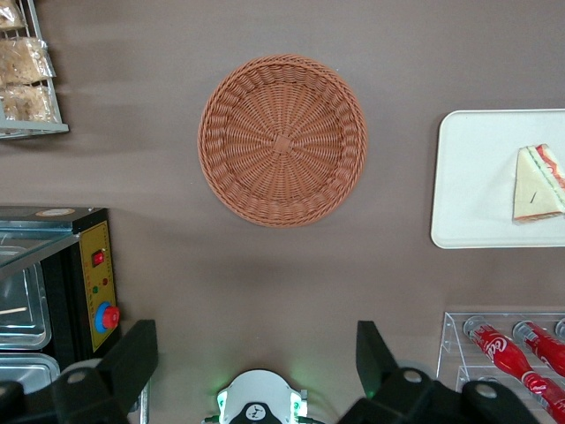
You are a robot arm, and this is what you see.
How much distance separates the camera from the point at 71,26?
about 23.7 inches
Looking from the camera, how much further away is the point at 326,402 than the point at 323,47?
about 6.8 inches
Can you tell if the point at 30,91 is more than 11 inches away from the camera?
yes
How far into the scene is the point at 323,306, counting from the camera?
about 28.5 inches
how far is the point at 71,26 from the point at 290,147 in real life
about 17.3 inches
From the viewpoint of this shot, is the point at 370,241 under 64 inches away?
yes
